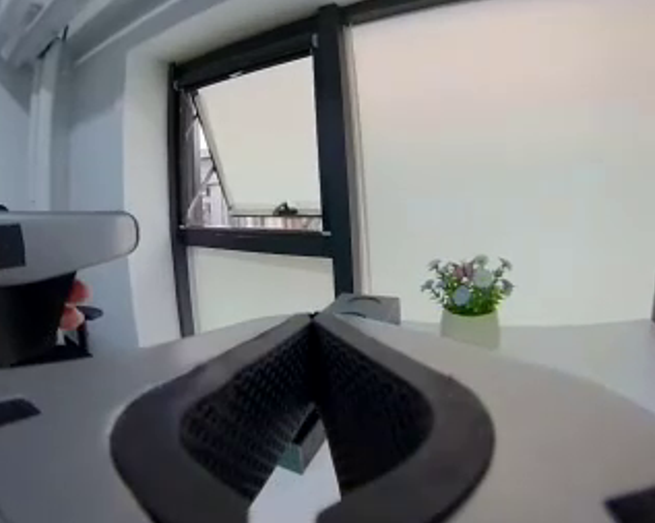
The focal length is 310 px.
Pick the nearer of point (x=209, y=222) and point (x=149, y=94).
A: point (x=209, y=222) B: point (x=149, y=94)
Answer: B
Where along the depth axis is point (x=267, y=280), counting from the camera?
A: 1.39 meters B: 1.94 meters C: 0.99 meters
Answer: A
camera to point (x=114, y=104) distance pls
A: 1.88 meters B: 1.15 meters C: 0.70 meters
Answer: B
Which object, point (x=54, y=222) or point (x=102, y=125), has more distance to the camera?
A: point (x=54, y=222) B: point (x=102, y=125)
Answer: B
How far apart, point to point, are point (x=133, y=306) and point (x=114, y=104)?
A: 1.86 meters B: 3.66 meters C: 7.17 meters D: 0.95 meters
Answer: D
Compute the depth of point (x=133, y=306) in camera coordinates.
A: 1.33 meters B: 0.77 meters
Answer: A
